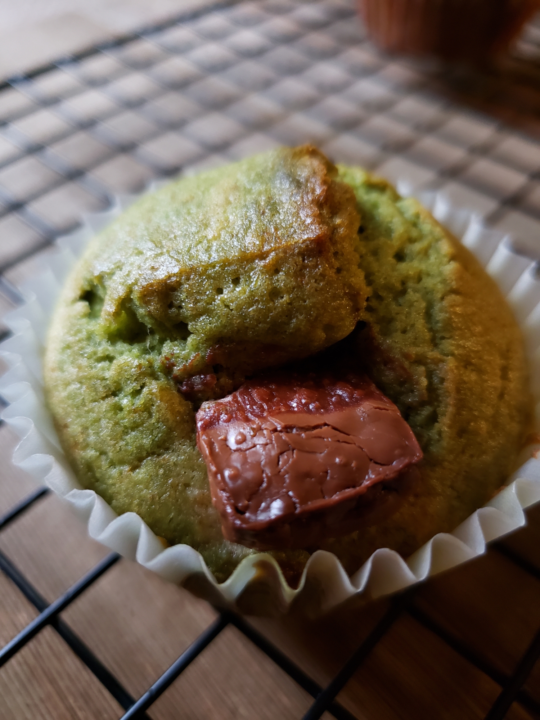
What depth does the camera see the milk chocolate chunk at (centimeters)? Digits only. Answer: 8.7
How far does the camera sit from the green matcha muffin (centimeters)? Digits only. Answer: 9.7
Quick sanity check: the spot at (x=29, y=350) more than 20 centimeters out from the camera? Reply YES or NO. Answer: NO
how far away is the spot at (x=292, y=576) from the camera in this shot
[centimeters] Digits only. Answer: 9.5
